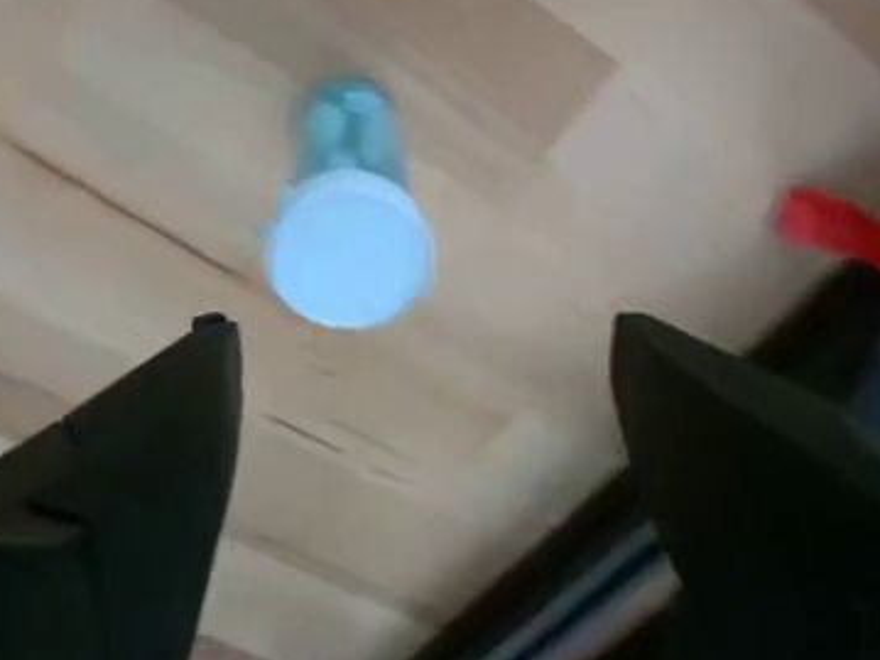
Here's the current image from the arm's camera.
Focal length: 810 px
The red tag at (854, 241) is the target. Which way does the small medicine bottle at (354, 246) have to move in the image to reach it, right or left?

right

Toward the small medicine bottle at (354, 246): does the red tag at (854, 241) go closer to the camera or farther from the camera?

closer

